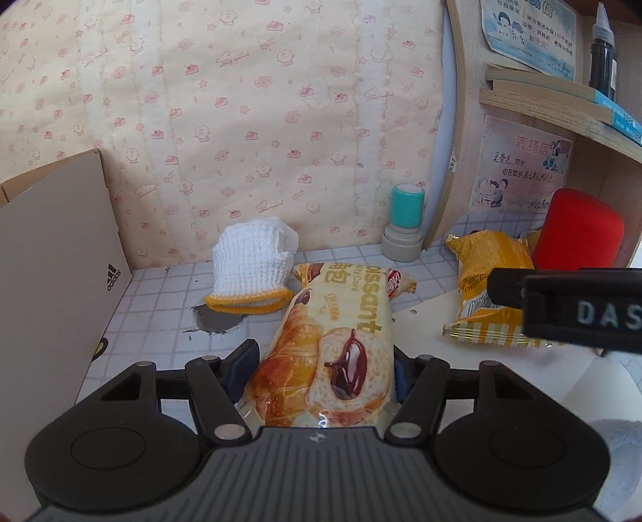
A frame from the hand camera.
How far is the spot at pixel x=520, y=187 from me, looking through this camera? (in inches) Just the number.
9.1
How far is the spot at pixel x=483, y=274 from me, looking through this camera? (in inches) Just the number.
6.7
How far is the spot at pixel x=195, y=145 from me, looking through this camera? (in inches) Just the number.
7.4
How far is the spot at pixel x=322, y=190 from me, looking through this camera? (in inches) Just the number.
9.1
How far is the spot at pixel x=434, y=227 from me, looking through this camera? (in inches) Just the number.
9.7
